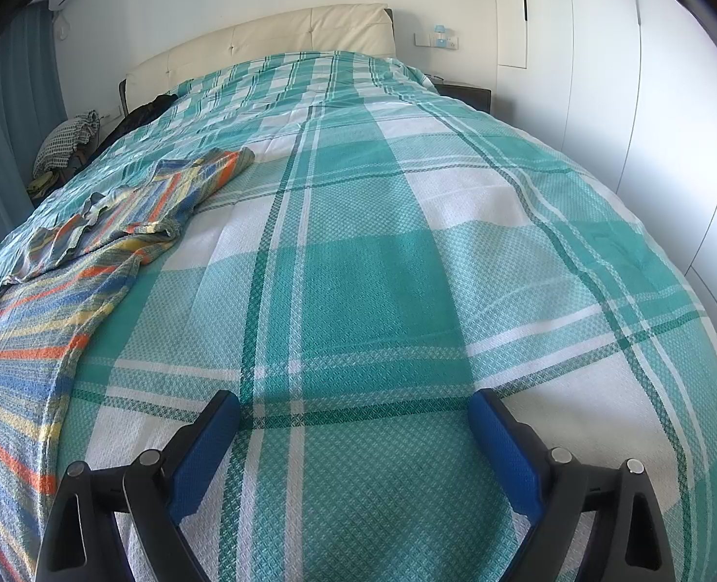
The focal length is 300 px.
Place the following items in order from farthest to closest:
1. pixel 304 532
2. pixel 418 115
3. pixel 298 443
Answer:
pixel 418 115
pixel 298 443
pixel 304 532

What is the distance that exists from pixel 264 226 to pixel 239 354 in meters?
0.096

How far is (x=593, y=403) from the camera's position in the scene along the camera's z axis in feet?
0.252

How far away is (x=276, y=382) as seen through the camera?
0.103 meters

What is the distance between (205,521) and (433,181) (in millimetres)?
225

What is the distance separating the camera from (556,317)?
0.350 ft

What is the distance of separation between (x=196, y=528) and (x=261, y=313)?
9.3cm

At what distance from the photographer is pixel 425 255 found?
14.3cm

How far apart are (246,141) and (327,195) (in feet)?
0.774

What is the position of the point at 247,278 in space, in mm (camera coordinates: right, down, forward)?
(-58, -7, 147)

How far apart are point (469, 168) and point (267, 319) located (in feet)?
0.607

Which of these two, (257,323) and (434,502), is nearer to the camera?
(434,502)

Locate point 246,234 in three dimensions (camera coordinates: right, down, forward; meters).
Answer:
(-0.071, -0.037, 0.178)

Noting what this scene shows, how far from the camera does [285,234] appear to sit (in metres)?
0.171

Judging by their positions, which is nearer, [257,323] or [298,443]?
[298,443]

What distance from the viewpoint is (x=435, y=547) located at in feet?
0.189

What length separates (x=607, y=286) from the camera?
11.3 cm

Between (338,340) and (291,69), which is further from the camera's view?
(291,69)

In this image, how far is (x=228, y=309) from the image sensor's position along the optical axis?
13.3 cm

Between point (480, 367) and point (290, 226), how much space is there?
0.133 meters

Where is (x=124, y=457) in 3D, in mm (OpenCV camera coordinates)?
(-94, 65, 77)

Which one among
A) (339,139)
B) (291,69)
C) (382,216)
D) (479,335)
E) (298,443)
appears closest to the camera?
(298,443)

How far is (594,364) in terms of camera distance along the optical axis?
0.286 ft
